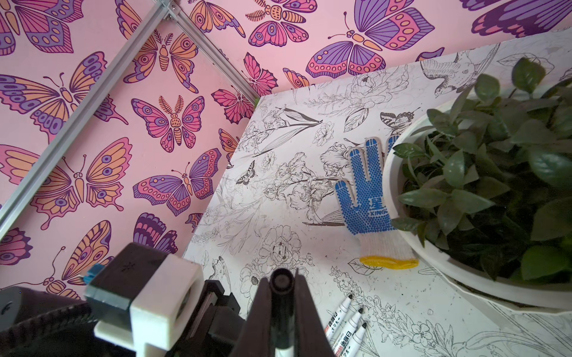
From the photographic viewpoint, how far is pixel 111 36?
0.53 metres

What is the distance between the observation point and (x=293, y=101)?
63.3 cm

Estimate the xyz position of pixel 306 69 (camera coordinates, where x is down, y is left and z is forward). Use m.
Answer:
(-0.287, -0.076, 0.590)

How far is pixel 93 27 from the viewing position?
0.51m

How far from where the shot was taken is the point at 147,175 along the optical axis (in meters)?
0.62

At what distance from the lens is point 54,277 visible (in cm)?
51.3

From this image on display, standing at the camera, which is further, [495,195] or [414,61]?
[414,61]

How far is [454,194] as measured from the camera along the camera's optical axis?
0.12 m

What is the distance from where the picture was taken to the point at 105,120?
0.54 m

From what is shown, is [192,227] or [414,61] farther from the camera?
[192,227]

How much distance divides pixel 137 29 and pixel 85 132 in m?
0.29

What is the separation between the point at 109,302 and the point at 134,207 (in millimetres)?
631

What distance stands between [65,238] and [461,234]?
78.9 centimetres

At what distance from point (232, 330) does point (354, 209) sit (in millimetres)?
269

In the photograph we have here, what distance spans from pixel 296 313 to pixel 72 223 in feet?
2.34

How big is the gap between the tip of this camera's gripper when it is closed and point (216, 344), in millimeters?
97

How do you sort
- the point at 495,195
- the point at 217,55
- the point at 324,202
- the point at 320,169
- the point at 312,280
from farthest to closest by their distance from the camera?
the point at 217,55 > the point at 320,169 > the point at 324,202 > the point at 312,280 > the point at 495,195

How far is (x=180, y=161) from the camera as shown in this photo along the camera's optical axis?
681 millimetres

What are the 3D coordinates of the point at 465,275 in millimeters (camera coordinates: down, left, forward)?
(67, -131, 143)

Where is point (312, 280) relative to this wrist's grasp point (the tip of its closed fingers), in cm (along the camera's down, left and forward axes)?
(12.6, -5.7, 26.0)

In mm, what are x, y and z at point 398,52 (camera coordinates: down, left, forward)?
(-244, -254, 433)

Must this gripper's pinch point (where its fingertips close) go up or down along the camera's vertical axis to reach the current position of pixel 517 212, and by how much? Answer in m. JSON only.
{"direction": "up", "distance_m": 0.026}

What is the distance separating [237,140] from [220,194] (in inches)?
9.80

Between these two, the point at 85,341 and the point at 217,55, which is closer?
the point at 85,341

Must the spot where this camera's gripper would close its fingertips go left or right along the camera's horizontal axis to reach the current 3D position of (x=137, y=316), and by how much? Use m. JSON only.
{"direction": "left", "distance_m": 0.066}

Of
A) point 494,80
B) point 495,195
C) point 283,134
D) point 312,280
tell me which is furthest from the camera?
point 283,134

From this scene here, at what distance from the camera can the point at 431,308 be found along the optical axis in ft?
0.82
